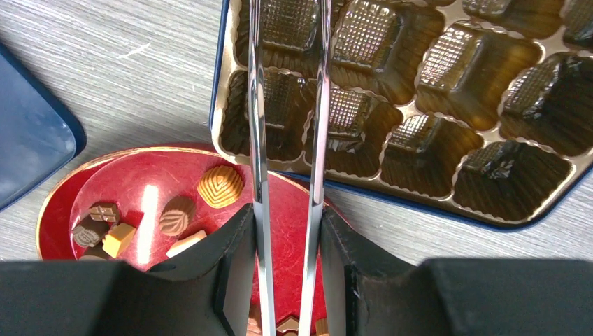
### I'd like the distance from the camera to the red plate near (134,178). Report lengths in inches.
9.4 inches.

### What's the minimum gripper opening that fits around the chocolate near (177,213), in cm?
2.2 centimeters.

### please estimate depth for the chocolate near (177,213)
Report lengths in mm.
234 millimeters.

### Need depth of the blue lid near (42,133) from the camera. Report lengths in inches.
8.9 inches.

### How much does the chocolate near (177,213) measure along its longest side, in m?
0.036 meters.

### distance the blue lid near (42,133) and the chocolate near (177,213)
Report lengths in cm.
11.8 centimeters.

